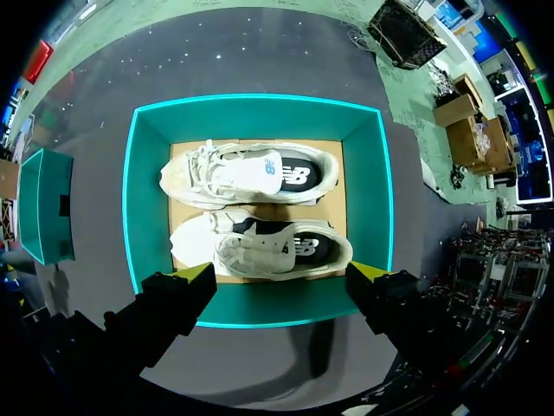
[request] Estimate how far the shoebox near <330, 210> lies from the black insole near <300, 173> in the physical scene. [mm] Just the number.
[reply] 108
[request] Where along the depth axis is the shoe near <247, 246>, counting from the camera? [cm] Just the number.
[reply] 23.9
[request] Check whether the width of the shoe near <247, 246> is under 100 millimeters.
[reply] yep
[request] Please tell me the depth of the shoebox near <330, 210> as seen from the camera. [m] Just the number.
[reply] 0.354
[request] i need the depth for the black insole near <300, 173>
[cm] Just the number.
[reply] 29.5
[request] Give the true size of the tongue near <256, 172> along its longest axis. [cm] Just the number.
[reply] 8.1
